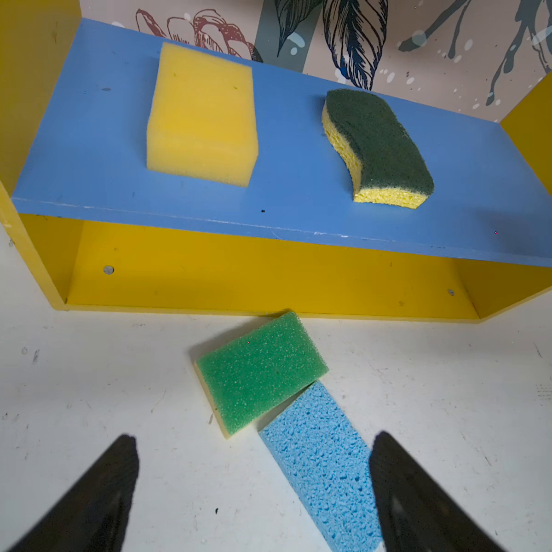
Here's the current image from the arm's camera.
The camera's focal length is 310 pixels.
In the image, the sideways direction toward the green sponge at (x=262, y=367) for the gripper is right.
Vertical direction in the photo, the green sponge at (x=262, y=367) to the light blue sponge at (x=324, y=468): down.
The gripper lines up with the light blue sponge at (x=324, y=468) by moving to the right.
